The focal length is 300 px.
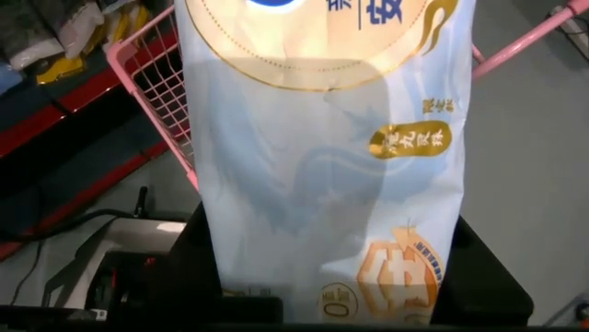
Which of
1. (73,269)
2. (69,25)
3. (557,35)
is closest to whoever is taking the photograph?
(69,25)

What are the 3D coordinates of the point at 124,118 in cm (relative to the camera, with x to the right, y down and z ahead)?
(-57.9, -16.5, 105.4)

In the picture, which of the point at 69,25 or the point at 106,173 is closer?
the point at 69,25

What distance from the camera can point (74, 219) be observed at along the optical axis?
1.133 m

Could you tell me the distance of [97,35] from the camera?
2.082 ft

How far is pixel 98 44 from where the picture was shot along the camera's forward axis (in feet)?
2.169

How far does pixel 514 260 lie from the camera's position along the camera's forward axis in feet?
3.948

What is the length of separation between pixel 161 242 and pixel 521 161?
136.9cm

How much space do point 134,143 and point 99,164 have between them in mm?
139

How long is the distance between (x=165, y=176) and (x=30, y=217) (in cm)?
44.3

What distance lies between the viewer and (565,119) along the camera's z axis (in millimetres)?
1219

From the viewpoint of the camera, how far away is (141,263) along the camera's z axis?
922 millimetres

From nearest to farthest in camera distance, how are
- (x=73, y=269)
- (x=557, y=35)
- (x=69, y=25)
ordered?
1. (x=69, y=25)
2. (x=73, y=269)
3. (x=557, y=35)

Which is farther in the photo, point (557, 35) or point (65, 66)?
point (557, 35)

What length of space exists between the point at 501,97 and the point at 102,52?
53.56 inches

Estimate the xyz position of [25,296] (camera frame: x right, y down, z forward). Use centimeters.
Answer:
(-98.5, 48.2, 113.2)

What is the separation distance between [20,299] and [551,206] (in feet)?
6.762

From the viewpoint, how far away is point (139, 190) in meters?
1.149

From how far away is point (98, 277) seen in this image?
0.924m

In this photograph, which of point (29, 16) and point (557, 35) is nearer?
point (29, 16)

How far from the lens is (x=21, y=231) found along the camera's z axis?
40.62 inches

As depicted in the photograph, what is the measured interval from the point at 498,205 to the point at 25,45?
153.6cm

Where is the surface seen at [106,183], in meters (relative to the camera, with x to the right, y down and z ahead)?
(-0.655, 0.064, 1.074)
